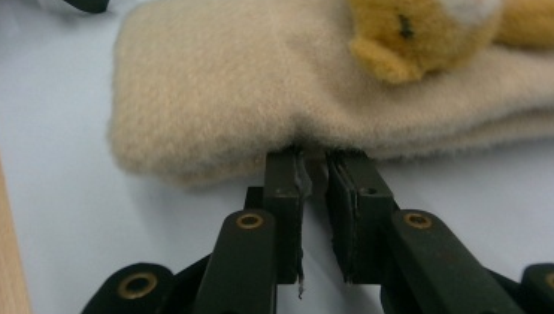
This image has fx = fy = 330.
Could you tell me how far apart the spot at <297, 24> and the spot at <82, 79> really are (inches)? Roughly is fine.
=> They're about 5 inches apart.
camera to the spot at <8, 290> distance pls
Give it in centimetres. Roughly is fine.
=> Around 11 centimetres.
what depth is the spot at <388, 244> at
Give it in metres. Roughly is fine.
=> Roughly 0.07 metres from the viewpoint.
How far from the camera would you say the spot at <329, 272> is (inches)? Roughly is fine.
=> Roughly 4 inches from the viewpoint.
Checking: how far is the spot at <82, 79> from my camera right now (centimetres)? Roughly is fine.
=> 16 centimetres.
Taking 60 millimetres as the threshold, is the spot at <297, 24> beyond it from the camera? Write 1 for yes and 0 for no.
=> 1
